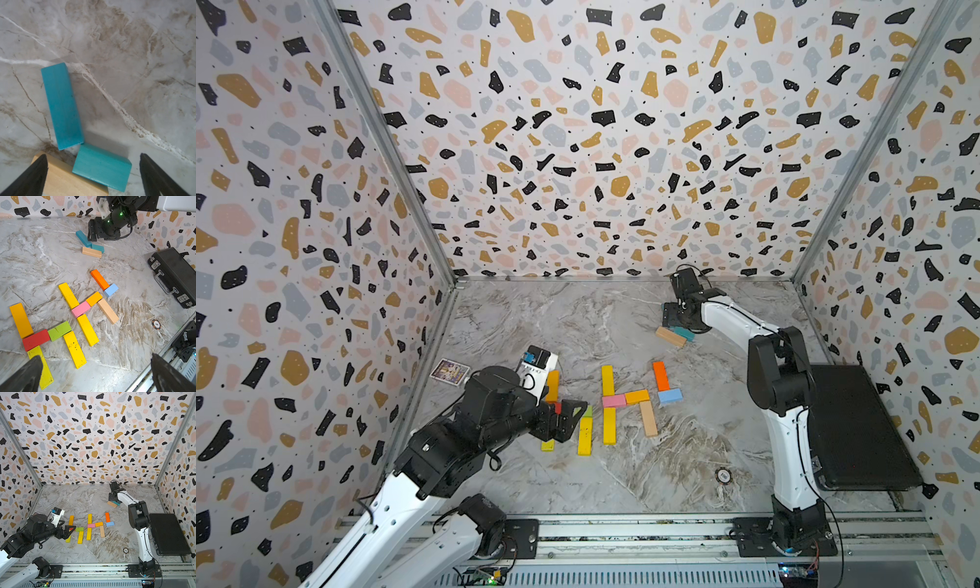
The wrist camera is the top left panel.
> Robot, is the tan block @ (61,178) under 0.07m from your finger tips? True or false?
true
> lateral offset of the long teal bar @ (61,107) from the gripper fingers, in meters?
left: 0.038m
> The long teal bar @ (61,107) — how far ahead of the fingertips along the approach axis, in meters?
0.044m
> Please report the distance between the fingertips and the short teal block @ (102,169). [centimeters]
3.4cm
